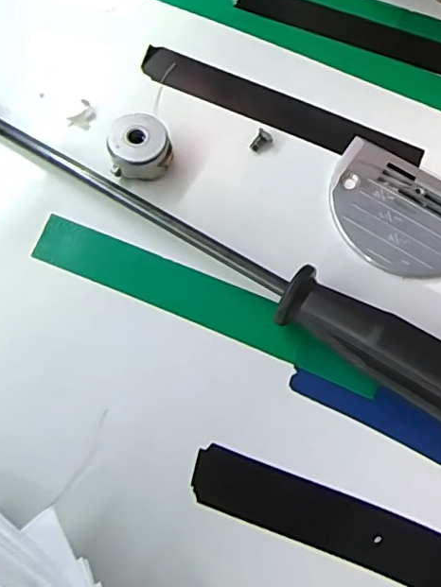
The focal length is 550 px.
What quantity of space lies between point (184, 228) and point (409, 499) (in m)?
0.115

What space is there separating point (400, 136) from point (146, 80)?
10.7 cm

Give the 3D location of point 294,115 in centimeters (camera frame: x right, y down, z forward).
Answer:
(3.1, -7.3, 21.8)

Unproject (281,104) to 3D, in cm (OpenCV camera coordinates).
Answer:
(2.5, -7.8, 22.0)

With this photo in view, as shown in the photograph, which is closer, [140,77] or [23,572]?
[23,572]

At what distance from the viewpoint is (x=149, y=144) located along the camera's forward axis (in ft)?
0.653

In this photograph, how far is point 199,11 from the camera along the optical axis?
0.238 m

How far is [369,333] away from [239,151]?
0.089 meters

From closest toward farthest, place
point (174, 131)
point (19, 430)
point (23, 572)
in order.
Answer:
1. point (23, 572)
2. point (19, 430)
3. point (174, 131)

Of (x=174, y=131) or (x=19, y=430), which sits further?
(x=174, y=131)

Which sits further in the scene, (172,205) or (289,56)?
(289,56)

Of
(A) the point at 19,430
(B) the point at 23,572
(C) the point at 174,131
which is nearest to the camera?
(B) the point at 23,572

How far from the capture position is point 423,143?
0.212m

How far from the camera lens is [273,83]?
8.82 inches

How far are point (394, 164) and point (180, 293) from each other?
0.313 feet

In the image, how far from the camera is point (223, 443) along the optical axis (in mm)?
183

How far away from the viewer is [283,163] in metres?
0.211

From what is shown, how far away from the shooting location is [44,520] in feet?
0.546

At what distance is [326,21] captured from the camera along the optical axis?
0.233 metres

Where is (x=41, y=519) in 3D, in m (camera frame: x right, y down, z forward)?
(-0.050, 0.063, 0.167)

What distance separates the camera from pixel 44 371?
0.214 m

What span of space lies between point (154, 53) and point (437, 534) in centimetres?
20.7

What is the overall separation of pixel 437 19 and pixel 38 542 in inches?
9.80
